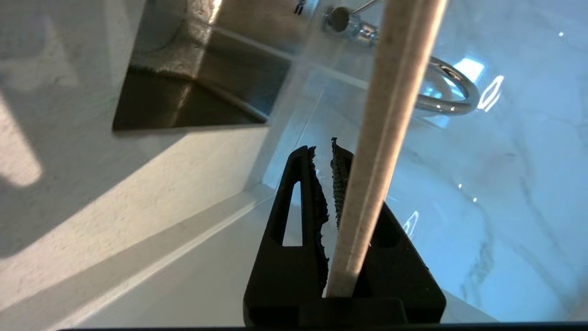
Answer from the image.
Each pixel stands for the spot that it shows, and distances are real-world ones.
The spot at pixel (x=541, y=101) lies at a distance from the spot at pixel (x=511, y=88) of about 6 centimeters.
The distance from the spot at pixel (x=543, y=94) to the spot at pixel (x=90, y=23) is 73 centimeters.
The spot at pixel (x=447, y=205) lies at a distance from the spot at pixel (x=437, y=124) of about 18 centimeters.
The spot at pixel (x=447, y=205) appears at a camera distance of 66 centimeters.
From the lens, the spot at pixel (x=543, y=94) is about 58 centimeters away.
